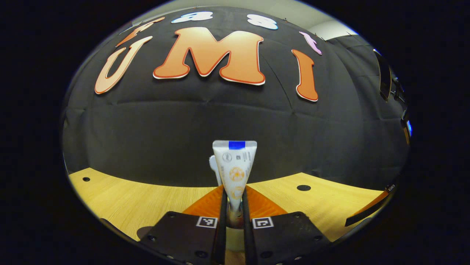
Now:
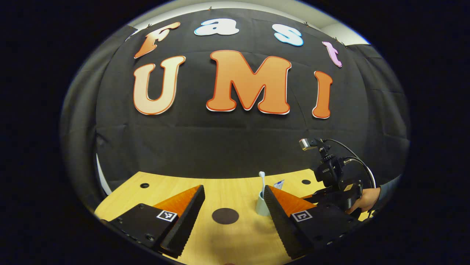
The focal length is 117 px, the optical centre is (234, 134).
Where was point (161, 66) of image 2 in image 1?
[129, 47]
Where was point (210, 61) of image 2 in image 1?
[174, 36]
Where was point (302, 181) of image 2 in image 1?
[298, 187]
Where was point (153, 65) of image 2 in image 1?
[124, 48]
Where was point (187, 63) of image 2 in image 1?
[152, 41]
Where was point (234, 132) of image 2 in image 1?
[183, 108]
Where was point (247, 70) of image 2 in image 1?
[210, 39]
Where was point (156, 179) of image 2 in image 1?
[99, 176]
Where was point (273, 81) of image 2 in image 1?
[240, 49]
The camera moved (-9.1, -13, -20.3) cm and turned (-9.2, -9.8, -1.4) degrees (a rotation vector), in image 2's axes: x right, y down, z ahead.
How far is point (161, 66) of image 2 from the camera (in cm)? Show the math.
Match in image 1: (129, 47)
Lens distortion: too large to triangulate
Depth by eye: about 39.6 cm
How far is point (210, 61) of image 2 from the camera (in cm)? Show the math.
Match in image 1: (174, 36)
Lens distortion: too large to triangulate
Depth by eye: about 42.5 cm
